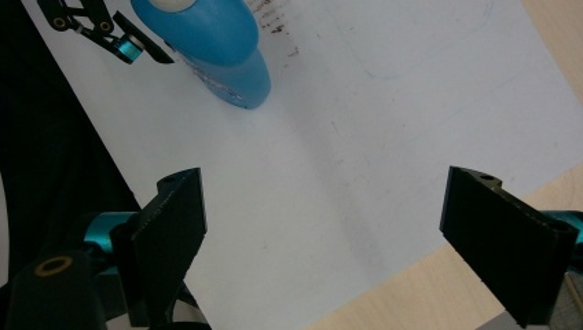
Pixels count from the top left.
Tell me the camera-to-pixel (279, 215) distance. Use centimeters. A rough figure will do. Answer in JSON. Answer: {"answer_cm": 34}
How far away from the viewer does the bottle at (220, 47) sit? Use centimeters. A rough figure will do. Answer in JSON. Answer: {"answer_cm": 19}
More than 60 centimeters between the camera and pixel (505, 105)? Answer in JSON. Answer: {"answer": false}
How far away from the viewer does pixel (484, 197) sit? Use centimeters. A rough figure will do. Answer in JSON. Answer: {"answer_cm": 8}
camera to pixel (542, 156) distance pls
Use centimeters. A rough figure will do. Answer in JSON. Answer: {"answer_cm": 35}
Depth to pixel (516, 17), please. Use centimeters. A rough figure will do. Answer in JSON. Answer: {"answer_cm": 35}
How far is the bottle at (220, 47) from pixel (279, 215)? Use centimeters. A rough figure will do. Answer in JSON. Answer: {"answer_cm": 20}
